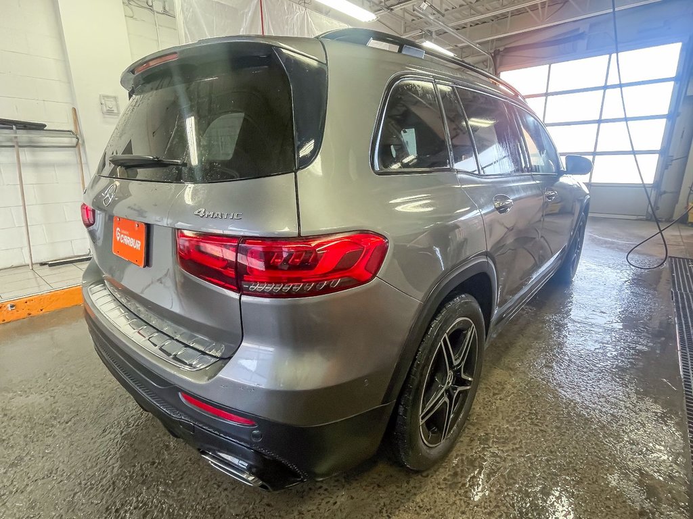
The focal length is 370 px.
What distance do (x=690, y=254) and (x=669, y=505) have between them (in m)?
5.25

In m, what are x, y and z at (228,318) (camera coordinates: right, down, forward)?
(-0.32, 0.16, 1.01)

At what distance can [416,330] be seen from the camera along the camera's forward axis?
1209mm

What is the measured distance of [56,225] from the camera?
14.3 ft

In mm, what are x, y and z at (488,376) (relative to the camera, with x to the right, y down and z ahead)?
(860, 709, 2232)

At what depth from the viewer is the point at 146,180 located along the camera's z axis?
123 centimetres

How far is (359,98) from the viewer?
114 centimetres

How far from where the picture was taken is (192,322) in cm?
111

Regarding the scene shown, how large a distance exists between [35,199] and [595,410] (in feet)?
18.1

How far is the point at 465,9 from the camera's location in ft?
27.4

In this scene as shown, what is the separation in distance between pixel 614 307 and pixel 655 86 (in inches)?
302

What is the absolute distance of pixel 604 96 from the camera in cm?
861

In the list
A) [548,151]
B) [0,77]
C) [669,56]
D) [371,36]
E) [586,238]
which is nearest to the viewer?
[371,36]

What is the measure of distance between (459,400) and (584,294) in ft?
8.57

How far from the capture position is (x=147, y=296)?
4.04 ft

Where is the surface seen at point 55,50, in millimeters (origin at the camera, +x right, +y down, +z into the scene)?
(-3205, -2304, 4066)

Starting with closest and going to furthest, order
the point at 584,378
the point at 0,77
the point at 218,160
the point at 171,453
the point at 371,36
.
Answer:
the point at 218,160
the point at 371,36
the point at 171,453
the point at 584,378
the point at 0,77

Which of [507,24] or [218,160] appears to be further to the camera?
[507,24]

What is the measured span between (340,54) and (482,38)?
9.81 metres

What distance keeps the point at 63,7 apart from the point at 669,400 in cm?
612

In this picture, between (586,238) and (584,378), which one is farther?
(586,238)

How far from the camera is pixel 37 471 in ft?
5.21

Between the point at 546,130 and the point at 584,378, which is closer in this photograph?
the point at 584,378
